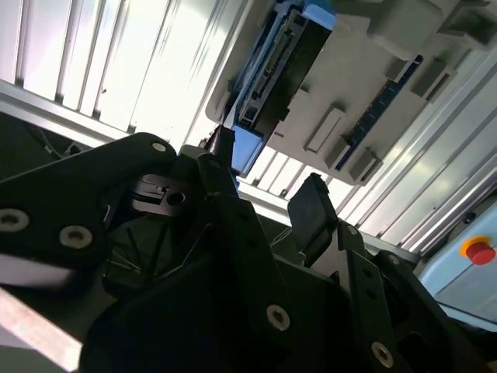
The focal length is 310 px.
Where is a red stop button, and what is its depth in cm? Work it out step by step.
Position in the image: (480, 252)
Opposite edges: (472, 261), (489, 244)
Apparent span = √((489 - 472)² + (261 - 244)²) = 24 px
Real span ≈ 2.9 cm
Distance = focal length · real span / apparent span = 310 · 2.9 / 24 = 37.5 cm
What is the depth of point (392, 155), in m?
0.370
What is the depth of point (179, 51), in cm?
30.7
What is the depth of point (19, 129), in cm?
120.7
